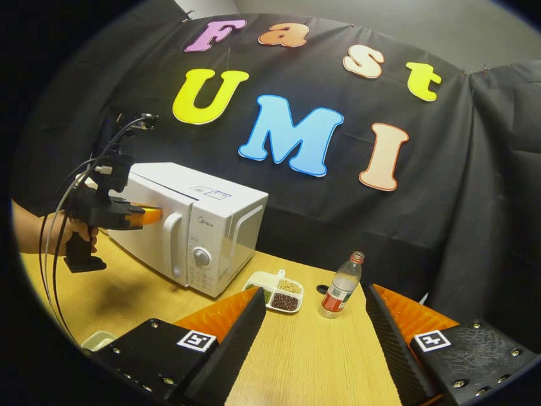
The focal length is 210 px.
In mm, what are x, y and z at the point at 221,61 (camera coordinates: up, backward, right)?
(743, -743, -282)

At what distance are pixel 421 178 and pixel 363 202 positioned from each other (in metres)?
0.256

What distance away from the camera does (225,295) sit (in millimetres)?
447

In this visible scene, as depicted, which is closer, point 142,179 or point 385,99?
point 142,179

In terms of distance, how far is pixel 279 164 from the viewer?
74.2 cm

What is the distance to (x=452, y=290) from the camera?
1.358 feet

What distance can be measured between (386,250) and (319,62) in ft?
3.024

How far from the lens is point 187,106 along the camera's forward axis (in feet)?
2.610

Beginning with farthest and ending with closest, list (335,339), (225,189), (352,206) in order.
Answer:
(352,206) → (225,189) → (335,339)

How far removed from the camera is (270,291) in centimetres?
48.3

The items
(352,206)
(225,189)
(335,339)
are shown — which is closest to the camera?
(335,339)

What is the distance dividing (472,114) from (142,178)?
3.748ft

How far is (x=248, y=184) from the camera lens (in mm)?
780

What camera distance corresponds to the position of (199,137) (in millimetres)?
803

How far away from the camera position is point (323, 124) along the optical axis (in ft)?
2.236

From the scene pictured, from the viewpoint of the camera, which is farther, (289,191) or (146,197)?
(289,191)

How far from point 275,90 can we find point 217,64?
1.239 feet

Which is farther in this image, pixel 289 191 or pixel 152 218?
pixel 289 191

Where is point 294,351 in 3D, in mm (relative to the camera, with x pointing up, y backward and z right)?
(-329, -303, 25)

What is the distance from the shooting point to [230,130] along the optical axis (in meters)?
0.769

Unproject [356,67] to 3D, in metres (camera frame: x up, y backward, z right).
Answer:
(0.645, -0.624, 0.314)

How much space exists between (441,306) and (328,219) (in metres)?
0.571

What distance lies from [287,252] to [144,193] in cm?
57.2
